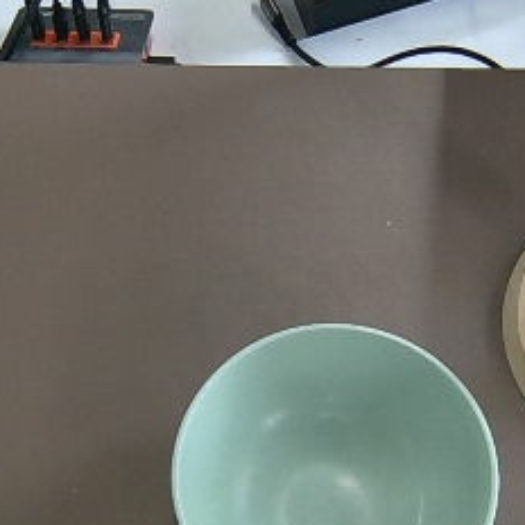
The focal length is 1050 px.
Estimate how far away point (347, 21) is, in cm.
69.4
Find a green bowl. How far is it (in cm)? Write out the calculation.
Location: (338, 476)
Edge pixels: (173, 479), (496, 479)
Size in pixels = 496 - 173 = 323 px
Real size ≈ 13.3 cm
Distance from the camera = focal length · real size / size in pixels = 1050 · 13.3 / 323 = 43.2 cm
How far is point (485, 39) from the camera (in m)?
0.688
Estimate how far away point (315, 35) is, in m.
0.697
